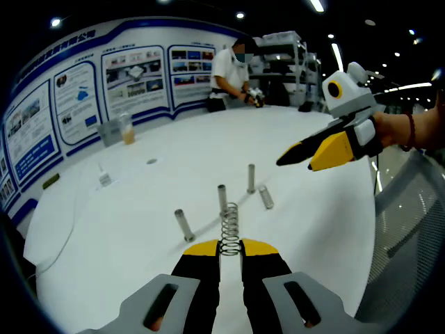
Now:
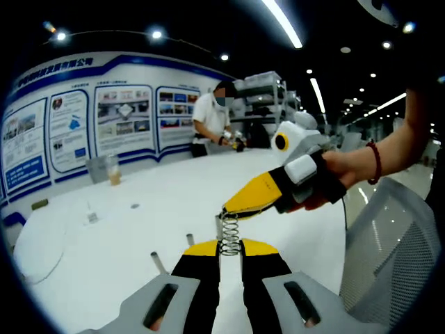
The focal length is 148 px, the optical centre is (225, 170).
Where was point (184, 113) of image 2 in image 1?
[199, 69]
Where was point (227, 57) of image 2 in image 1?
[242, 15]
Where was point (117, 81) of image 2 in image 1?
[124, 46]
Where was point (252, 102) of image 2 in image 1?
[269, 60]
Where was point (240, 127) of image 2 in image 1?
[257, 84]
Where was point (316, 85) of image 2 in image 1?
[337, 51]
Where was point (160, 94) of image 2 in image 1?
[173, 53]
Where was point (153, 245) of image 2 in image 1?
[175, 203]
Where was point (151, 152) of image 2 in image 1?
[165, 110]
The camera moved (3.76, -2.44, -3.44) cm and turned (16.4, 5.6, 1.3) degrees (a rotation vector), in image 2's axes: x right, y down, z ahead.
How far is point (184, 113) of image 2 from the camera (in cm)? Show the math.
In image 1: (199, 69)
Lens distortion: too large to triangulate
Estimated depth ≈ 247.9 cm
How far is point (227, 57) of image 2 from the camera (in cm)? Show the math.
In image 1: (242, 15)
Lens distortion: too large to triangulate
Estimated depth ≈ 245.4 cm
